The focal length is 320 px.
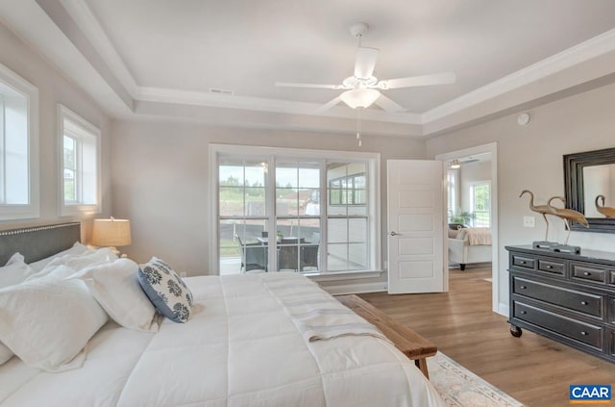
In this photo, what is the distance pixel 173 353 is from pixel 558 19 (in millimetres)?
3195

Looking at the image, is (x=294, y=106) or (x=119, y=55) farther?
(x=294, y=106)

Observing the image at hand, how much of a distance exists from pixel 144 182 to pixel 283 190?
5.81 feet

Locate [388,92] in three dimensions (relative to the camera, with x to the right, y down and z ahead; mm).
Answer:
(971, -1321, 3809)

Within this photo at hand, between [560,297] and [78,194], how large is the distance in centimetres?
456

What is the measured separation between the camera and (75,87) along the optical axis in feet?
9.34

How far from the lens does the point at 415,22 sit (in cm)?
231

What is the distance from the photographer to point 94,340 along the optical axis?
4.71 ft

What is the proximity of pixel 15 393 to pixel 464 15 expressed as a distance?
307 centimetres

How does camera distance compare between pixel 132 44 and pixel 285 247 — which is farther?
pixel 285 247

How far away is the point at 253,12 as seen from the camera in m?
2.20

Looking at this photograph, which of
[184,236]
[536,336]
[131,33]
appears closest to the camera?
[131,33]

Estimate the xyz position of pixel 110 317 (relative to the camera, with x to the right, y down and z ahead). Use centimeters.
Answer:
(-102, 59, 165)

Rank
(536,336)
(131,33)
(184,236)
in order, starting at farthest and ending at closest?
1. (184,236)
2. (536,336)
3. (131,33)

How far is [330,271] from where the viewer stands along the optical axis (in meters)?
4.65

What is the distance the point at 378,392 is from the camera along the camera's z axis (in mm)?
1211

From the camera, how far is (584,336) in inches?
101

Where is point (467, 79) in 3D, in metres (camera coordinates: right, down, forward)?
(1.70, -1.31, 3.38)

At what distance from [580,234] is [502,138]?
136 cm

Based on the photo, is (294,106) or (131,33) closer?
(131,33)

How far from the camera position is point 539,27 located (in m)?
2.39

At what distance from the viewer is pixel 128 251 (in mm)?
3930

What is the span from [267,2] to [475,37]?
5.40ft
